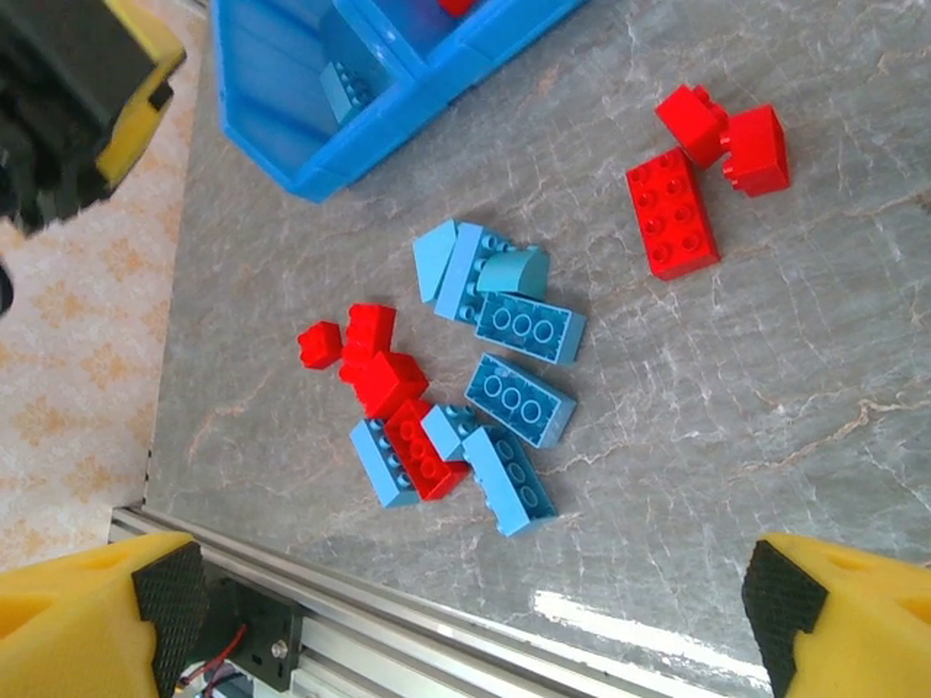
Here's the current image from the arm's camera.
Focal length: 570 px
[request] Which way do we move the small red lego seen at x=754, y=167 to line it up with the gripper, right or left in the photo?
[reply] left
[request] Looking at this wrist camera image, in which direction, left or right, would the light blue lego seen at x=531, y=407 have to be shifted to sit in line with the gripper?
[reply] left
[request] With respect to the picture, does the light blue lego seen at x=531, y=407 head down or up to reach the small red lego seen at x=754, y=167?
[reply] up
